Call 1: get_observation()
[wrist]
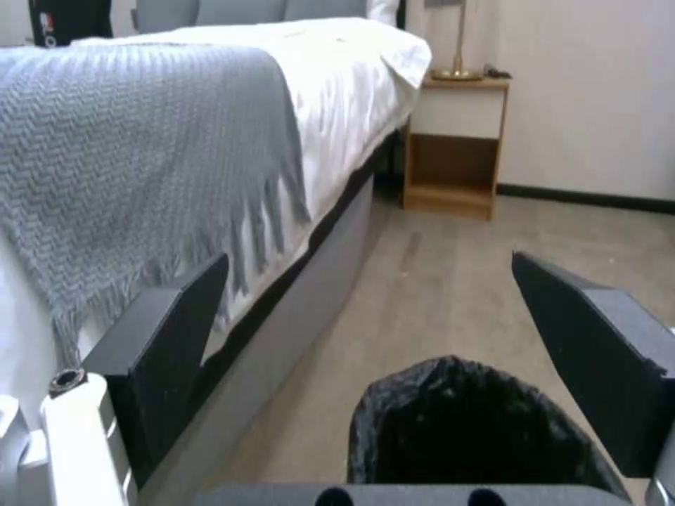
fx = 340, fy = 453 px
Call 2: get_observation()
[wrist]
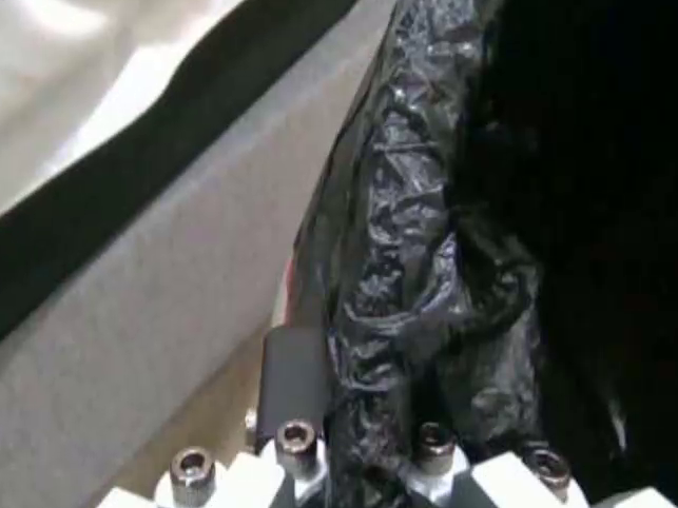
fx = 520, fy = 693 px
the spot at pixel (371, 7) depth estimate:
52.2 cm.
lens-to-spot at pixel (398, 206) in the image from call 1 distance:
165.9 cm.
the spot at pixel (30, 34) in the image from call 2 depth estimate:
17.1 cm.
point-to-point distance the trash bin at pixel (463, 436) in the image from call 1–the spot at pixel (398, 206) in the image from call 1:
127.0 cm.
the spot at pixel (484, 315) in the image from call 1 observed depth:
100.9 cm.
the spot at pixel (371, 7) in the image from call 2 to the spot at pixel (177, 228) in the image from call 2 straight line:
27.2 cm.
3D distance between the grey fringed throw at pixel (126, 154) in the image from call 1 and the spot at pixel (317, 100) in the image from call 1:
42.4 cm.
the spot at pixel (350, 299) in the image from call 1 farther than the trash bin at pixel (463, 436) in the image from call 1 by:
63.6 cm.
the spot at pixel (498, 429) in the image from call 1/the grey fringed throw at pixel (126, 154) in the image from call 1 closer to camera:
The grey fringed throw at pixel (126, 154) in the image from call 1.
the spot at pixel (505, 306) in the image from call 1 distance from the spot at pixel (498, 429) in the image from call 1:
69.1 cm.
